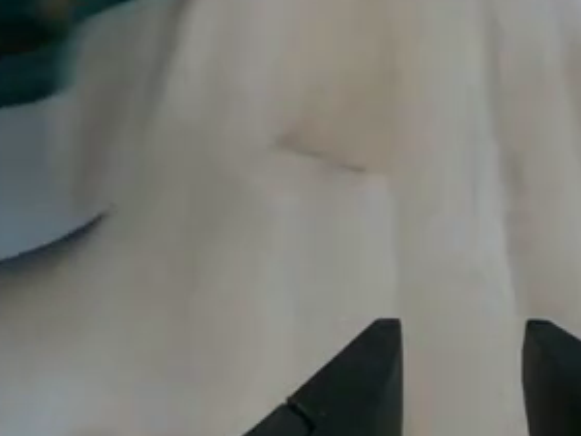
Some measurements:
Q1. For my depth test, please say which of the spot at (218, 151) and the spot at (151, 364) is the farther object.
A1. the spot at (218, 151)

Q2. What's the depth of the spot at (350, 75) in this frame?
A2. around 25.0 cm

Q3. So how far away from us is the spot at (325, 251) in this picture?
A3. around 21.0 cm

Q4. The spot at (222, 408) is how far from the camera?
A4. around 17.9 cm

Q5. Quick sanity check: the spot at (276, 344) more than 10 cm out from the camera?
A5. yes

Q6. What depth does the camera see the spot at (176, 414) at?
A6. around 17.5 cm

